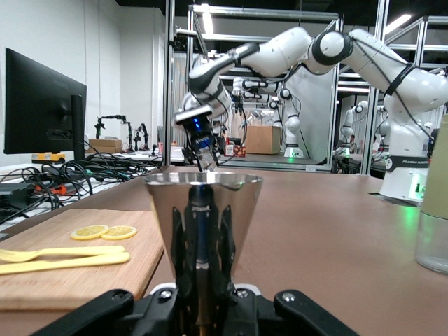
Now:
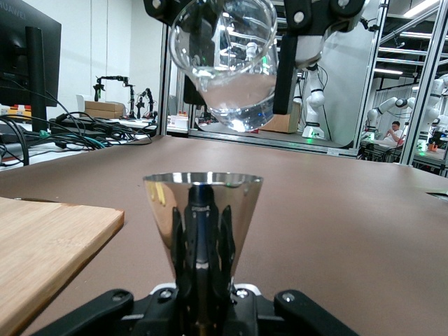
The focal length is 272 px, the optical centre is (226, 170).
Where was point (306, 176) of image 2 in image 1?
[284, 188]
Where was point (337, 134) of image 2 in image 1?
[314, 152]
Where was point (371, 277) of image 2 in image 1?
[310, 231]
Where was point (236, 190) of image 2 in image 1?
moved
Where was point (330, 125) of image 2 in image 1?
[307, 145]
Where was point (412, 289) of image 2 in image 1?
[329, 234]
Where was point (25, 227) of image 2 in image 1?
[137, 219]
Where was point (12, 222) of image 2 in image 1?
[129, 218]
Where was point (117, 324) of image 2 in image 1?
on the gripper
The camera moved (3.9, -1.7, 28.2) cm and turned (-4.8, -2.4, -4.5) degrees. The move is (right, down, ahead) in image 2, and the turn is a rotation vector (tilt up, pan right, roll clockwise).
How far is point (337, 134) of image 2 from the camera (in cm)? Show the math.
Match in image 1: (314, 152)
Lens distortion: small
Without the rotation = (314, 152) rotated by (4.8, 2.4, 4.5) degrees = (330, 136)
Shift in x = 330 - 337 = -7 px, too small to triangulate
Depth by eye ≈ 230.1 cm
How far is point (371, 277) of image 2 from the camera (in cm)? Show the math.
Match in image 1: (310, 231)
Lens distortion: small
Without the rotation = (310, 231) rotated by (4.8, 2.4, 4.5) degrees = (317, 215)
Shift in y = 215 - 277 = -62 px
Pixels from centre = 215 - 170 = 45 px
Depth = (focal length · move down - pixels from centre · move ahead) / shift = (272 · (-1.7) - 45 · 28.2) / (-62) = (-462.4 - 1269) / (-62) = -1731.4 / (-62) = 27.9 cm
